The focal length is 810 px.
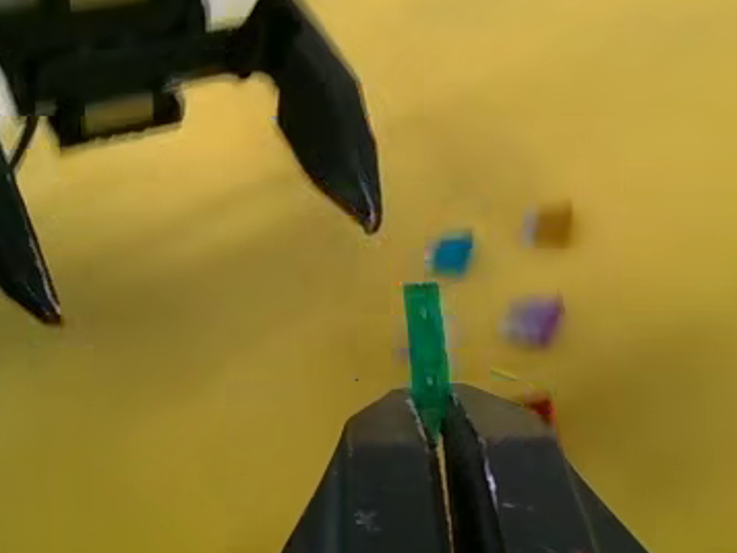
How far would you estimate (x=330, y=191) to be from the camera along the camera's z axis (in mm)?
203

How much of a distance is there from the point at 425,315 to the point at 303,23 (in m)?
0.13

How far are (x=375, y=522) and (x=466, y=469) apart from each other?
1.4cm

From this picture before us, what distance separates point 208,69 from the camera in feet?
0.73

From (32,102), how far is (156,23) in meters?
0.04

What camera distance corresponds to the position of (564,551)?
0.208ft

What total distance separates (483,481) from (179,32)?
0.17m

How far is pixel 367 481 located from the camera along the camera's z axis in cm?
6.9

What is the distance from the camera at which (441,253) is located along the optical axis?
0.30m

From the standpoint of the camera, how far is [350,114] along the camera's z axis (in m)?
0.20

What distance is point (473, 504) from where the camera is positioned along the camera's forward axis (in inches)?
2.80

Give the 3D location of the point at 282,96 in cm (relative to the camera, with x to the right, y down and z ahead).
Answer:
(-2.3, -4.7, 21.5)

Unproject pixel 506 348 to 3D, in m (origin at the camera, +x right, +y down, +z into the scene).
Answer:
(0.045, 0.024, 0.269)

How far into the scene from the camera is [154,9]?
0.21 metres

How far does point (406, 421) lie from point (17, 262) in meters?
0.11

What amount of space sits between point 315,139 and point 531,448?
139 millimetres

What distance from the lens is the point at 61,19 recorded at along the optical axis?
19.5 centimetres

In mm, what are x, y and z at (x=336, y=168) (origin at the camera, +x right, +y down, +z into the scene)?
(-8, -26, 197)
